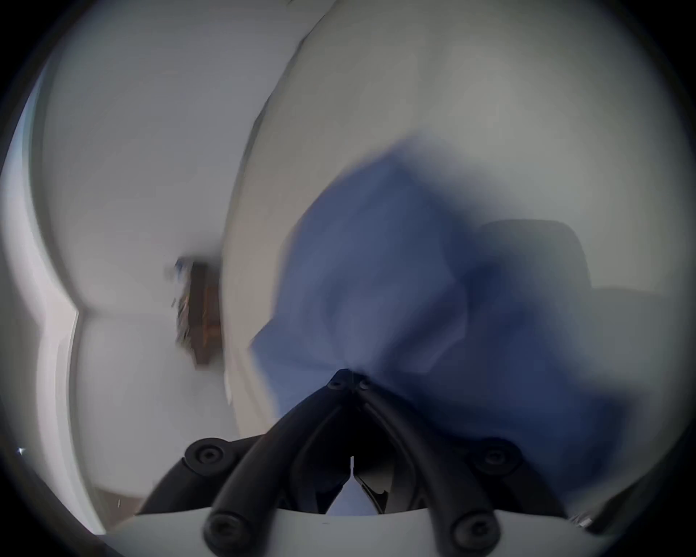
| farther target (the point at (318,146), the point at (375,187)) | point at (318,146) |
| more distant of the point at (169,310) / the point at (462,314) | point at (169,310) |
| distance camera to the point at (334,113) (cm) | 19.1 |
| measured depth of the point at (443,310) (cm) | 8.6 |
